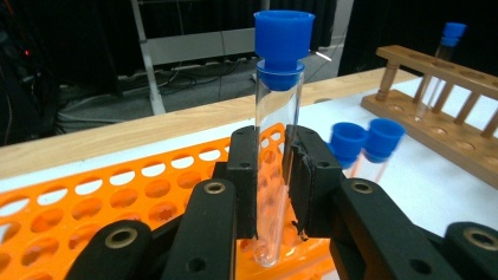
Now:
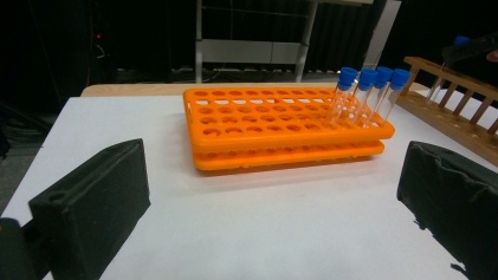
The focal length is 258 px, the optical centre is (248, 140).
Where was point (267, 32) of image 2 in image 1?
[223, 19]
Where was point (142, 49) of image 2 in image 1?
[80, 61]
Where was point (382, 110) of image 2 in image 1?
hidden
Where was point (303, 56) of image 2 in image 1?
hidden
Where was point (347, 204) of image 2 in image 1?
out of view
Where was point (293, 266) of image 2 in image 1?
out of view
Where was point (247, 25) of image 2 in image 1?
[199, 15]
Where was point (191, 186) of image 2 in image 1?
out of view
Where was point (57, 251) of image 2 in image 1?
on the gripper
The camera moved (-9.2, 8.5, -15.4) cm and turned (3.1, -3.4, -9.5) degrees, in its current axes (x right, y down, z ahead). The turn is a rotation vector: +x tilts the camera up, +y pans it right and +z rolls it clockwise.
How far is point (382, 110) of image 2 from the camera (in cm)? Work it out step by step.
In image 1: hidden, so can't triangulate
Estimated depth ≈ 29.7 cm
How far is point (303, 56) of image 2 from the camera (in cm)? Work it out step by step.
In image 1: hidden, so can't triangulate
Estimated depth ≈ 186.4 cm
